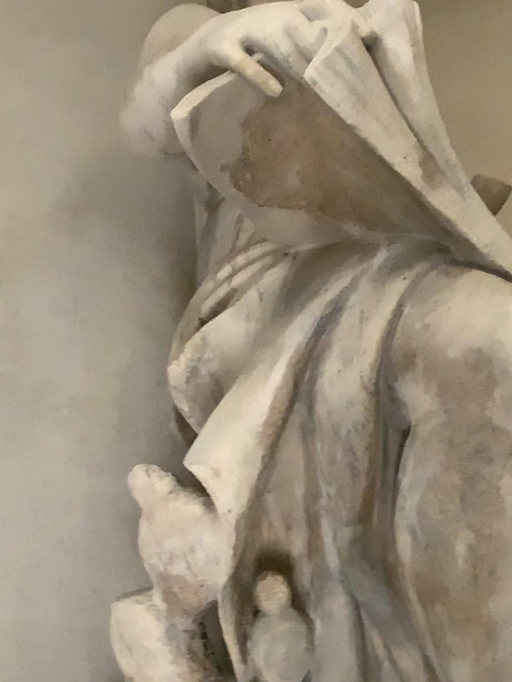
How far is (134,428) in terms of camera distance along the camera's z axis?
2351 mm

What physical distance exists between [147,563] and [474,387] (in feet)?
2.10

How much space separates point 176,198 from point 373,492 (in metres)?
1.69

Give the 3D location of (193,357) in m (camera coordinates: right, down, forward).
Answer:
(-0.12, 0.03, 1.71)

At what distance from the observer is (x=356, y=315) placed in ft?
4.59

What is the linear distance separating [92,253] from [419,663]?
1.52m

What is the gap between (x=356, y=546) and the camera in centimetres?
143

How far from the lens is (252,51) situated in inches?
56.9

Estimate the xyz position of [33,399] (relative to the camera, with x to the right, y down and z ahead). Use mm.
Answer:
(-526, 140, 2150)

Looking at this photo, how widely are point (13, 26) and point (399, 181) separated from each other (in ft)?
5.77

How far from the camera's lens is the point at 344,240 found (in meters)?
1.61

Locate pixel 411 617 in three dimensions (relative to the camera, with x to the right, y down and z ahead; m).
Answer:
(0.25, 0.45, 1.44)

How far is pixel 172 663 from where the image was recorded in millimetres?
1494

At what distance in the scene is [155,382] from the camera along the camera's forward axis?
2461mm

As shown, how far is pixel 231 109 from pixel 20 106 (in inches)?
52.6

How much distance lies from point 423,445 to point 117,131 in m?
1.95

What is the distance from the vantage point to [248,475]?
1.36m

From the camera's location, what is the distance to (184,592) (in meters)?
1.48
